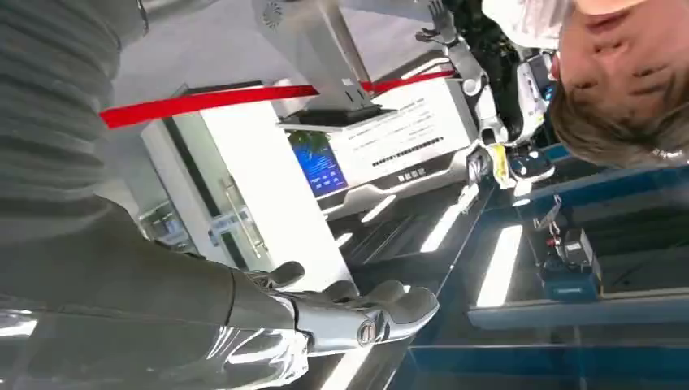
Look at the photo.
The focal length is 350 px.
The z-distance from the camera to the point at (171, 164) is 3.18 metres.
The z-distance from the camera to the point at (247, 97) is 1.18 metres.
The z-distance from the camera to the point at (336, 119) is 1.30 metres.
